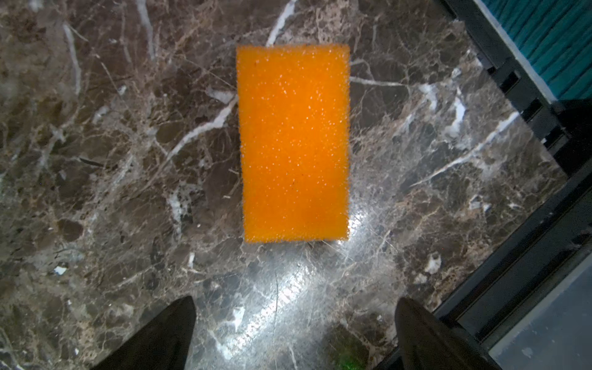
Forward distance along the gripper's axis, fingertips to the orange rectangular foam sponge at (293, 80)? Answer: 3.1 inches along the approach axis.
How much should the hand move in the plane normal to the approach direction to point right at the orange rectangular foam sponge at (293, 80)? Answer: Go 0.1 inches right and 3.4 inches up.
